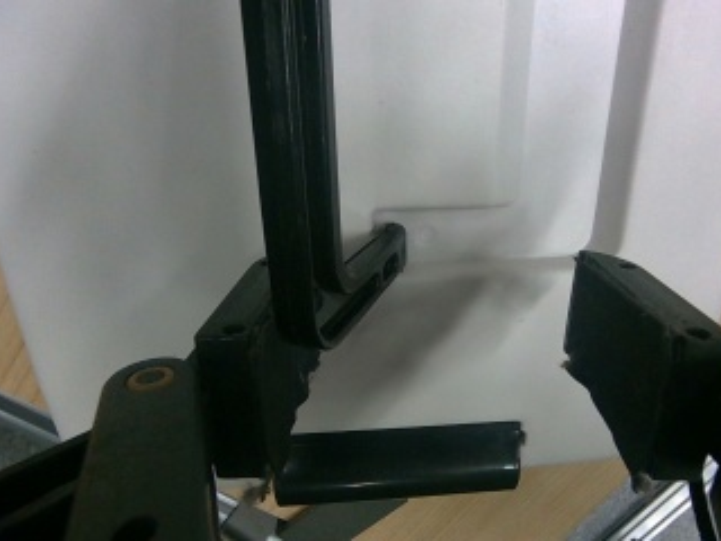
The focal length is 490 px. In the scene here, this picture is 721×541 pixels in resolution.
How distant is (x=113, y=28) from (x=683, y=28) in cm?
11.8

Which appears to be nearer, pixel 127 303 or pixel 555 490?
pixel 127 303

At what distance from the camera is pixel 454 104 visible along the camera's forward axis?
10.7 cm

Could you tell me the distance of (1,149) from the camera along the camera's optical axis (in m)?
0.11

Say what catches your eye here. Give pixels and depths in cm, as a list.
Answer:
- white lid [145, 170]: 10.9 cm

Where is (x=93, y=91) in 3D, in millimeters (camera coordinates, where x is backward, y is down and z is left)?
(-104, -37, 54)

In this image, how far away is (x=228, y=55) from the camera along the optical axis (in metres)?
0.10

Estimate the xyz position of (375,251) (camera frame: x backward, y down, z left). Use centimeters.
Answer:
(-8.8, -0.3, -0.3)

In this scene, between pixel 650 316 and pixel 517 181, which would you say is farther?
pixel 517 181

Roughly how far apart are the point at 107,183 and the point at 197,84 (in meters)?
0.03

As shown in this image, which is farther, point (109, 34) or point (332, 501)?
point (332, 501)

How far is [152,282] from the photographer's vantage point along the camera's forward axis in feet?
0.39

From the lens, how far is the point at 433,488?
0.437 feet

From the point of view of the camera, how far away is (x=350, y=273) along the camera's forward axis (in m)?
0.08

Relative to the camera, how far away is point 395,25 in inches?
4.02

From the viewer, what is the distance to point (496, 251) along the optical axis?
11.9 cm

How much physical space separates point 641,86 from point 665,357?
66 mm
